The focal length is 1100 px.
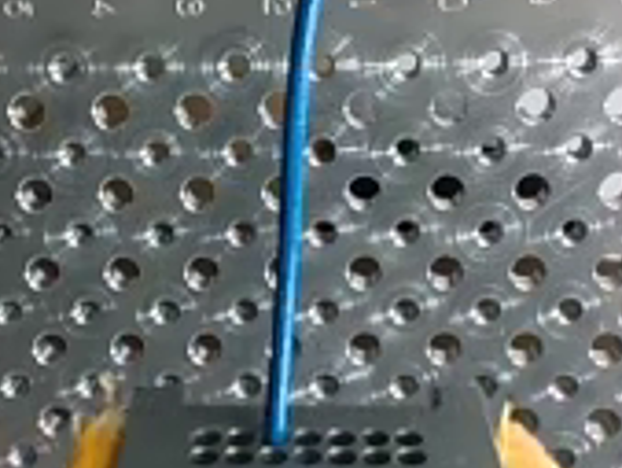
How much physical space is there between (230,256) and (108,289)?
0.032 meters

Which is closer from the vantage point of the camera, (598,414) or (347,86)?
(347,86)

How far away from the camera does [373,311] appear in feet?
0.901

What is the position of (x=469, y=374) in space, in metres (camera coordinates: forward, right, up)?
(0.278, 0.040, -0.035)

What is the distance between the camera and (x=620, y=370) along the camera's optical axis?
0.907 ft

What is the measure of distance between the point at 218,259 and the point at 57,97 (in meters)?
0.054

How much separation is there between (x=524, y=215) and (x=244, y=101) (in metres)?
0.072

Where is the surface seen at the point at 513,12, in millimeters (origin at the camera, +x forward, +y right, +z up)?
(256, 46, 50)

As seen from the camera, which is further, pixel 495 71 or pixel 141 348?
pixel 141 348

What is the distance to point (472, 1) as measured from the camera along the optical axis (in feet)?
0.839

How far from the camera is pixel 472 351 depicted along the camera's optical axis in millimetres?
276

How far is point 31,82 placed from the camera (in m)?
0.263

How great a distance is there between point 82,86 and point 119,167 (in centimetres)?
2.1

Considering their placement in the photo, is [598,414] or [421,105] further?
[598,414]

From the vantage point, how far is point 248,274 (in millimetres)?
273

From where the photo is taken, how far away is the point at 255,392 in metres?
0.283

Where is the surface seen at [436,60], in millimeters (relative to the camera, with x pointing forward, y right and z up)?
(259, 29, 40)

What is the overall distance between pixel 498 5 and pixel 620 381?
9.7cm

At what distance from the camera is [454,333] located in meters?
0.275

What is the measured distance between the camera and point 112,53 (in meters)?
0.261

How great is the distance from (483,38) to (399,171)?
3.6 centimetres
